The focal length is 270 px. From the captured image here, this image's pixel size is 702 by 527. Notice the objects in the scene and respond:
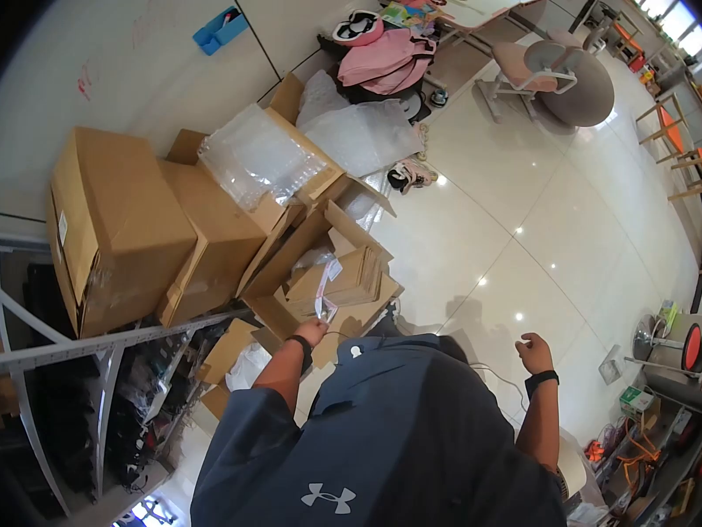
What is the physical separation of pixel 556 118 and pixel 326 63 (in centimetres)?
147.4

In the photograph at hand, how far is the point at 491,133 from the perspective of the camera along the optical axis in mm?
1294

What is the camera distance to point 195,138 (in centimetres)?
81.8

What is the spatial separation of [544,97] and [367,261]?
64.07 inches

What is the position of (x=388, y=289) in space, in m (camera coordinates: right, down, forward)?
(0.157, 0.108, 1.138)

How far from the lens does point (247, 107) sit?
863mm

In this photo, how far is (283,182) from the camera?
0.880 metres

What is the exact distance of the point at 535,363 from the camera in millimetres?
452

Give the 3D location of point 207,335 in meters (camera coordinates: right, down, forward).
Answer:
(-0.705, 0.340, 1.153)

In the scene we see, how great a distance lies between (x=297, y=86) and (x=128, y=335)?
1240 millimetres

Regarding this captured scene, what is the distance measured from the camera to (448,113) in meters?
1.321

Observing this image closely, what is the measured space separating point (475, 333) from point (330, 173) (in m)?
1.065

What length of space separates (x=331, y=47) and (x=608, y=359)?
2358 mm

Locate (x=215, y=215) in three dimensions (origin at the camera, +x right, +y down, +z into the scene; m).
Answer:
(-0.414, -0.149, 0.743)

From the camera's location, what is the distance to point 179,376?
1233mm

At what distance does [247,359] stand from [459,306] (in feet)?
3.762

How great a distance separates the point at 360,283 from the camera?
3.277ft

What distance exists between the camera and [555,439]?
310 mm
